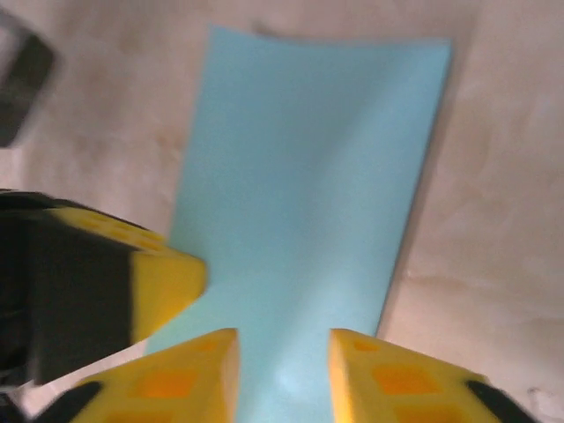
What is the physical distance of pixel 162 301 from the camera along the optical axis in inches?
5.27

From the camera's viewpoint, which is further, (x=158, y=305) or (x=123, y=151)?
(x=123, y=151)

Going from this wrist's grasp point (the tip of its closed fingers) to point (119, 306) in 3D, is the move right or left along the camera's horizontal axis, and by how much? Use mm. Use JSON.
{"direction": "left", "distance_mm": 59}

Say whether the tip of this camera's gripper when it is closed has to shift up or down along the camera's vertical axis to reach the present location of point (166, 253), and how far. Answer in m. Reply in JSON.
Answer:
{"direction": "up", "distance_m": 0.020}

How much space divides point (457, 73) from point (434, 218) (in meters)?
0.050

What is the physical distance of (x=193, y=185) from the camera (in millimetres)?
191

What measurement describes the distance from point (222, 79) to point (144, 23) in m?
0.082

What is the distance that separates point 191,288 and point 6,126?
0.312 feet

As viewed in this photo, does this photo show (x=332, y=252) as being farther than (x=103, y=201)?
No

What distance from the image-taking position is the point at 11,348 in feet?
0.397

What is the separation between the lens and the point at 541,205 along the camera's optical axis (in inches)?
4.14

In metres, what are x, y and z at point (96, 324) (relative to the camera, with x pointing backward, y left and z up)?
(-0.122, 0.066, -0.039)

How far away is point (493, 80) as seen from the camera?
0.111 meters

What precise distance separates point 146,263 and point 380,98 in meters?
0.107

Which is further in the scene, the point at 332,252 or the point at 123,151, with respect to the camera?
the point at 123,151

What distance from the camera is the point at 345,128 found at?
14.0 centimetres

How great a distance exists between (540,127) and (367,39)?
69 mm

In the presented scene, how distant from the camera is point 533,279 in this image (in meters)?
0.107

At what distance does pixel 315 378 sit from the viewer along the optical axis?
0.151 meters

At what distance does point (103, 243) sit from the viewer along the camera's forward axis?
0.119 meters

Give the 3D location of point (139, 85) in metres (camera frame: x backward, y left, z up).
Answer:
(-0.217, 0.090, 0.081)

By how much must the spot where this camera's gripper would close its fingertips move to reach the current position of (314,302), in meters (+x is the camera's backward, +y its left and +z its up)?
(-0.057, -0.013, -0.003)

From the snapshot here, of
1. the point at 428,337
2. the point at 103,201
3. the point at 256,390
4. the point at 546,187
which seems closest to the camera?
the point at 546,187

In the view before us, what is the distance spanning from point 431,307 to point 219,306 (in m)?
0.105

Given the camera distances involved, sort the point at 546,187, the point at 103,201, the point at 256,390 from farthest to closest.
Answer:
the point at 103,201 > the point at 256,390 > the point at 546,187

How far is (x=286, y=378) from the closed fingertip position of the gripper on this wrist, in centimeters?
7.7

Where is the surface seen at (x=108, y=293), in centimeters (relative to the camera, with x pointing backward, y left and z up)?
(-12.2, 6.1, -2.7)
